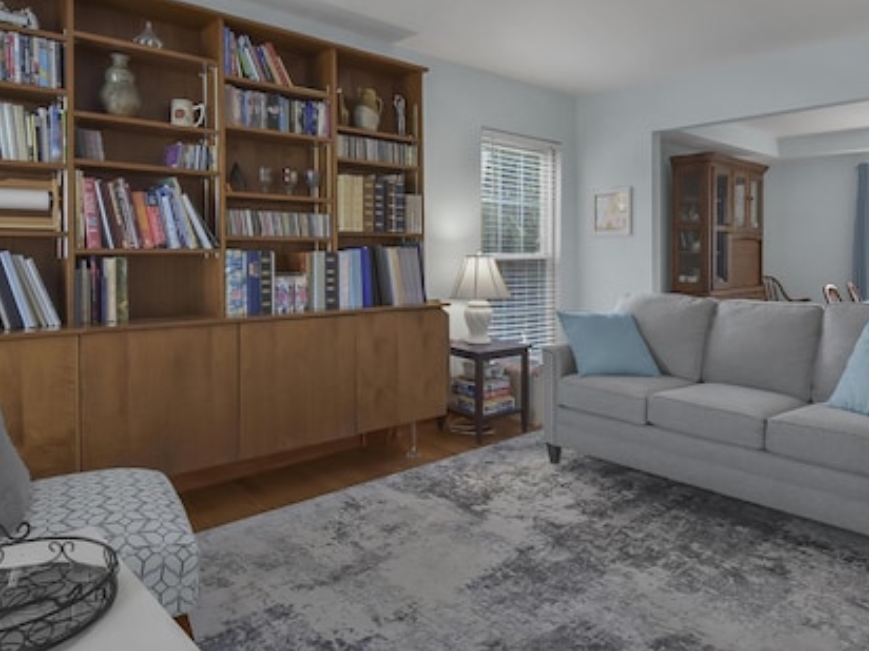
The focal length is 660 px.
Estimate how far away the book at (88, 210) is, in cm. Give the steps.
Edge pixels: (86, 175), (91, 249)
True size ≈ 32.0 cm
Apparent size = sqrt((91 - 86)^2 + (249 - 175)^2) = 74 px
Distance from the camera = focal length * true size / apparent size = 660 * 32.0 / 74 = 285.4 cm
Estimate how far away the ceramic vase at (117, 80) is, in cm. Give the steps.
Edge pixels: (112, 53), (124, 116)
True size ≈ 29.5 cm
Apparent size = sqrt((124 - 112)^2 + (116 - 53)^2) = 64 px
Distance from the camera = focal length * true size / apparent size = 660 * 29.5 / 64 = 304.2 cm
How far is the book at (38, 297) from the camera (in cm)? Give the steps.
Edge pixels: (22, 255), (54, 329)
True size ≈ 32.6 cm
Apparent size = sqrt((54 - 22)^2 + (329 - 255)^2) = 81 px
Distance from the camera = focal length * true size / apparent size = 660 * 32.6 / 81 = 265.6 cm
